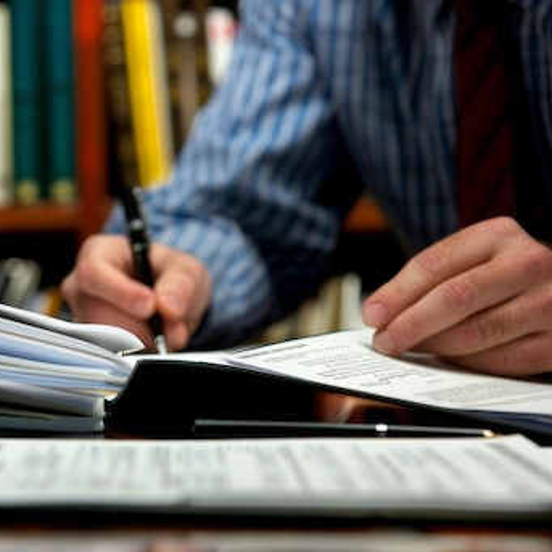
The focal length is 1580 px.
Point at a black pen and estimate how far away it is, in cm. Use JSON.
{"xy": [327, 428], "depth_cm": 78.6}
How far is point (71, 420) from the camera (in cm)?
80.7
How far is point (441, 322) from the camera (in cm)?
91.5
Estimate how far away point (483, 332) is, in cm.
92.0
